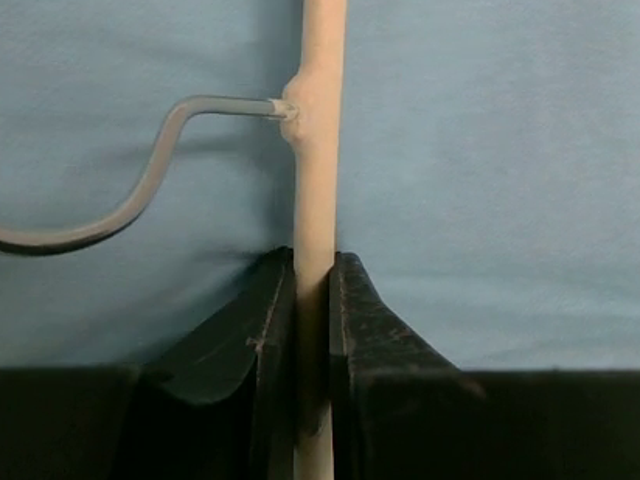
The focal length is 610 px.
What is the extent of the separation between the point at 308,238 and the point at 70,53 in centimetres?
5.8

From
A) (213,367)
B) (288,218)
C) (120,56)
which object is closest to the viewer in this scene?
(213,367)

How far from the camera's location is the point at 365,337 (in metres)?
0.091

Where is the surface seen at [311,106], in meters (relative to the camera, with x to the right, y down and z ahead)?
(-0.002, -0.028, 0.126)

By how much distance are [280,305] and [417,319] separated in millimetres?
55

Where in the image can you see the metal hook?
(42, 241)

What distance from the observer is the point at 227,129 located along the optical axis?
125 millimetres

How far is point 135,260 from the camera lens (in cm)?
12.4

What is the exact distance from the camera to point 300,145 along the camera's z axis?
0.127 meters

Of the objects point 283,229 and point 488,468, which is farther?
point 283,229

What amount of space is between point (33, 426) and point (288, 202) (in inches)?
4.06

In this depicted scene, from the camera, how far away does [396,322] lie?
97mm

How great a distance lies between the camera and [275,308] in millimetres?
104

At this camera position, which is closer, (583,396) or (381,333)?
(583,396)

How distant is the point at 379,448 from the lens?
0.032 meters

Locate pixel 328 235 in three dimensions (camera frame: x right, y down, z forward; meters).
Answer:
(0.002, -0.001, 0.131)

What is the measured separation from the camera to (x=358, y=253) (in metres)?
0.144
